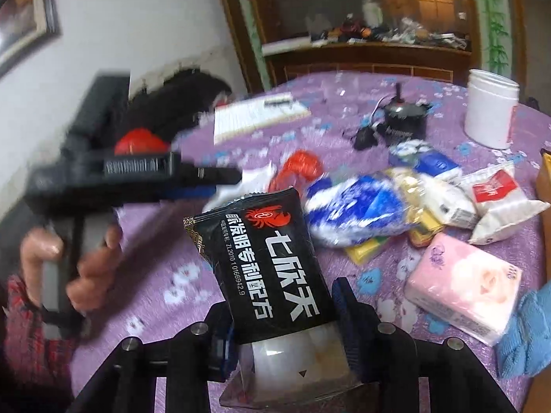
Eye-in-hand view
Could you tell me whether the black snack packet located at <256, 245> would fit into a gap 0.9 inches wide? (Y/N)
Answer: N.
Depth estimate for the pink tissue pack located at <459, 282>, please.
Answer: The pink tissue pack located at <459, 282> sits about 4.6 inches away.
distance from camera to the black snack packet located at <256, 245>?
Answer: I'd say 4.5 inches.
